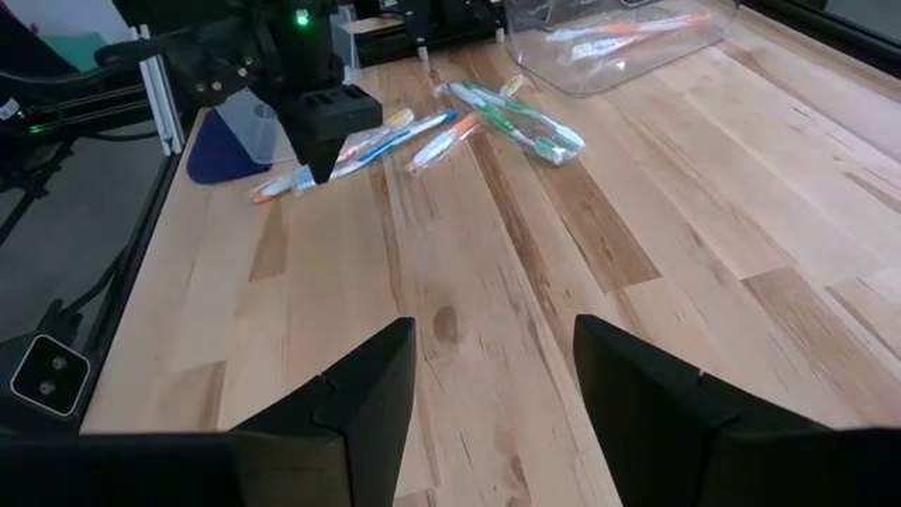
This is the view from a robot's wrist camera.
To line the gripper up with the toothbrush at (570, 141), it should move 0.089 m right and 0.005 m up.
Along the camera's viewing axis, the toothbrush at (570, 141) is 0.418 m out.
